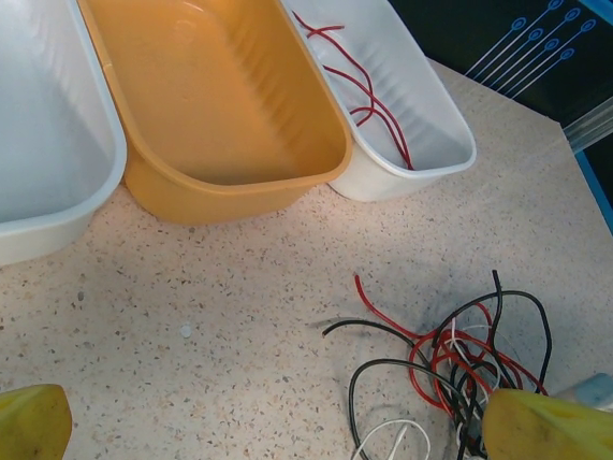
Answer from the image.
Which half of the photo would you search to find the part of the white oblong plastic tray at pixel [27, 144], right or left? left
To shove the white oblong plastic tray at pixel [27, 144] toward the middle of the image, which side of it do you press on, left or right? left
